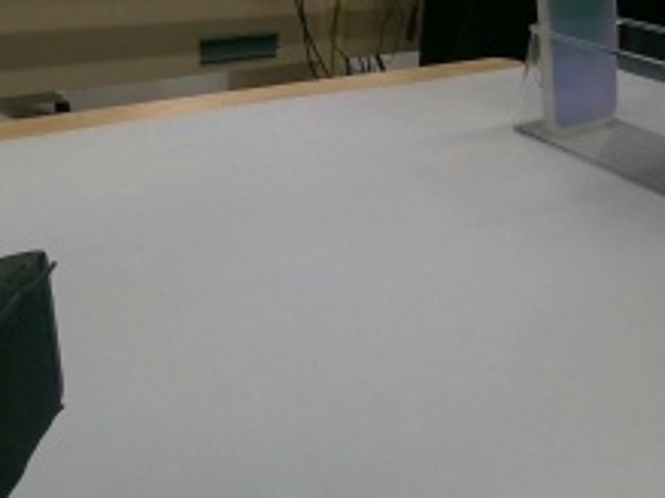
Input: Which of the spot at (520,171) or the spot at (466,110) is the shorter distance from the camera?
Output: the spot at (520,171)
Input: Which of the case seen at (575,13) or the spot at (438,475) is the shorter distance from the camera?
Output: the spot at (438,475)
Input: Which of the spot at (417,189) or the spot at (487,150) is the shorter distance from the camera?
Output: the spot at (417,189)
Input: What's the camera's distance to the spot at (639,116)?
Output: about 41.8 cm
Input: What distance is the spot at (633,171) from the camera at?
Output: about 41.6 cm
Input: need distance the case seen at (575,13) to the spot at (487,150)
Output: about 11.1 cm
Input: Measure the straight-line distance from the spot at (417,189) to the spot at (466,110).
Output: about 16.1 cm
